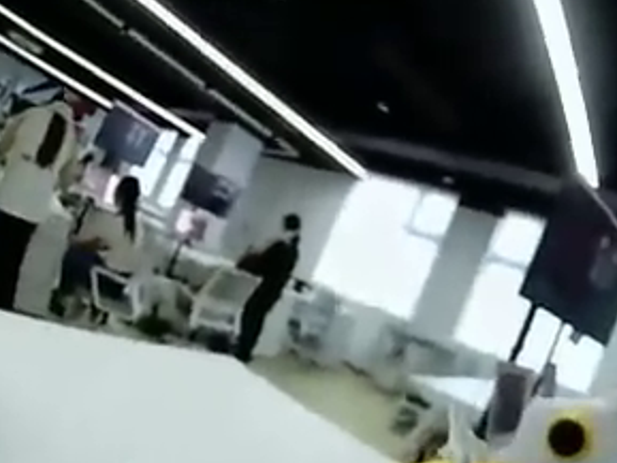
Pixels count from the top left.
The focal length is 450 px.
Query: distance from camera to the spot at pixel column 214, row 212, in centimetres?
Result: around 406.8 cm
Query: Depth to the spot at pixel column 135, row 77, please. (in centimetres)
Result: around 643.4 cm
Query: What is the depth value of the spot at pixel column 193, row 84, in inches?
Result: around 230.3 in
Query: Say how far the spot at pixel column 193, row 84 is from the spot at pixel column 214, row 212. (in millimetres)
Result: around 2646 mm
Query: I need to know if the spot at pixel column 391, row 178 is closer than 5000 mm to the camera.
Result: nope
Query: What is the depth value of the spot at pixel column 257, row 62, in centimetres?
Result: around 429.5 cm
